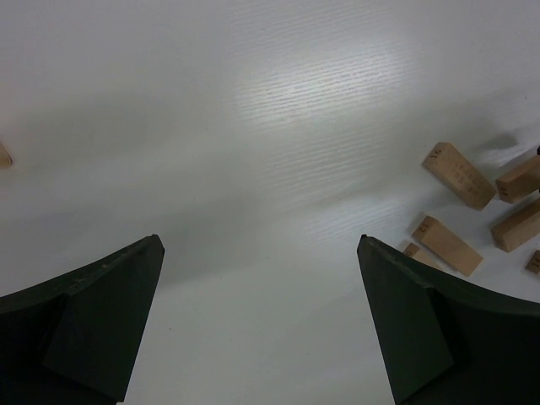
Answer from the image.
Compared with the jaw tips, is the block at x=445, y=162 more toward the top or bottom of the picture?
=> Top.
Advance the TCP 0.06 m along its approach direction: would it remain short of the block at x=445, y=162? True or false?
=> True.
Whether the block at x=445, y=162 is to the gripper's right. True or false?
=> True.
